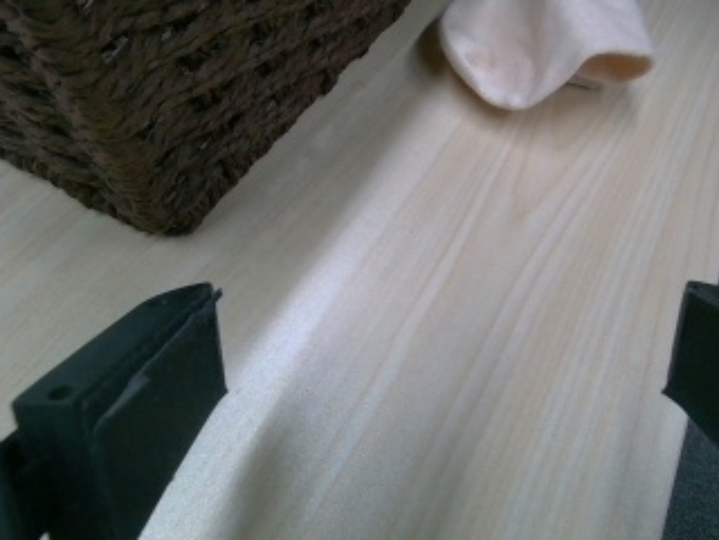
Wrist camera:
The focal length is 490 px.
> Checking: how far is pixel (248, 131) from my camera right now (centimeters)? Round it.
16 centimeters
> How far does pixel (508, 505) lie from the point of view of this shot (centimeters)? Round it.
12 centimeters
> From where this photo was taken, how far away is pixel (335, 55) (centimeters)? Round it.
18 centimeters
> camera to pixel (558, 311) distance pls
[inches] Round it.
6 inches
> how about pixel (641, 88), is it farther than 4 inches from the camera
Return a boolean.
true
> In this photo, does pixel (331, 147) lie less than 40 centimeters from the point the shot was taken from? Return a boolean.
true
